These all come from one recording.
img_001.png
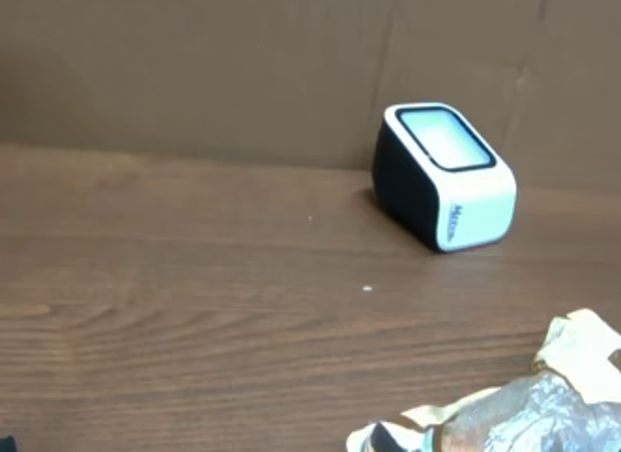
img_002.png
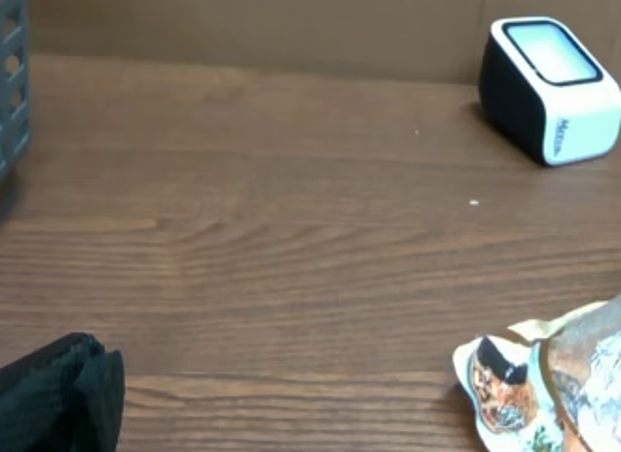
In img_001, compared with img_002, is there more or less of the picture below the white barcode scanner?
Less
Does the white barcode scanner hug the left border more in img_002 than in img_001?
No
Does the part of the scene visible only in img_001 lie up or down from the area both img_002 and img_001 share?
Up
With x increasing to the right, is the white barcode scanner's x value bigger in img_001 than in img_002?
No
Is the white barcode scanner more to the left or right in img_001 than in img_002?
Left
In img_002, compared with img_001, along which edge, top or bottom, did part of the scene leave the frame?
Top
